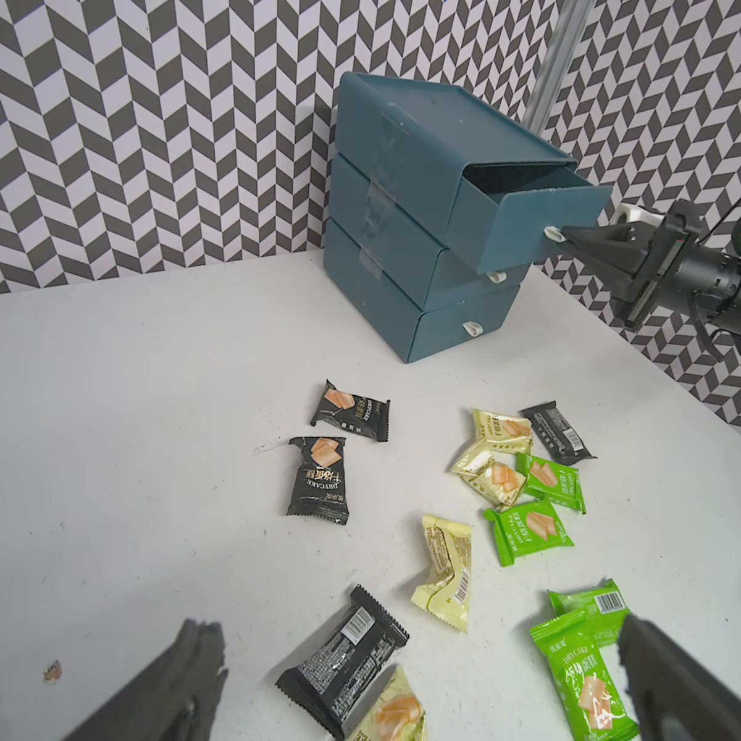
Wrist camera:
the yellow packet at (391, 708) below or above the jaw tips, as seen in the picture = Below.
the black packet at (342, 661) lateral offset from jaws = Left: 4 cm.
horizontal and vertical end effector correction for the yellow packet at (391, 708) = Left: 0 cm, down: 23 cm.
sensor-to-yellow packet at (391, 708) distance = 29 cm.
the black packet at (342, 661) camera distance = 29 cm.
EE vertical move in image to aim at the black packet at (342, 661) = Down.
